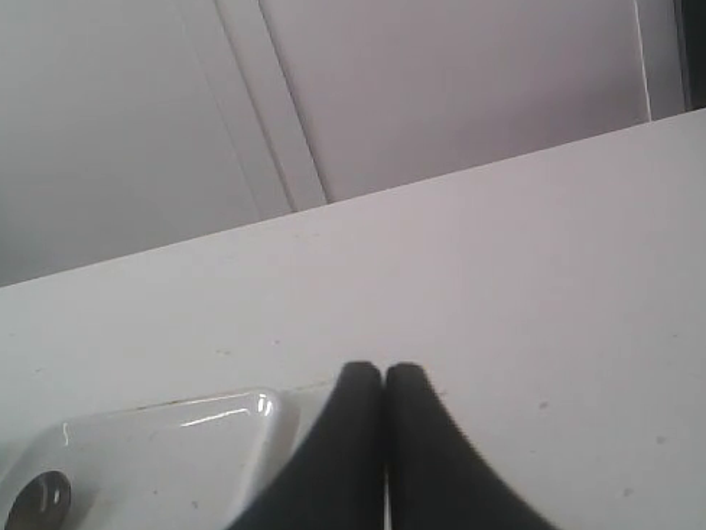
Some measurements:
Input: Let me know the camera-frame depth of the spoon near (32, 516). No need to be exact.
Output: 45 centimetres
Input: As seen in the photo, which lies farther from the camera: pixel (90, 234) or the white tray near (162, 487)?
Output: pixel (90, 234)
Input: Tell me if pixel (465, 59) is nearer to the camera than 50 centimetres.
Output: no
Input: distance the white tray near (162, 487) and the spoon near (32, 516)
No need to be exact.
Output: 8 centimetres
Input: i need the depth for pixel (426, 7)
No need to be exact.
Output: 87 centimetres
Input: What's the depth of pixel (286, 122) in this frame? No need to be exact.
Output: 97 centimetres
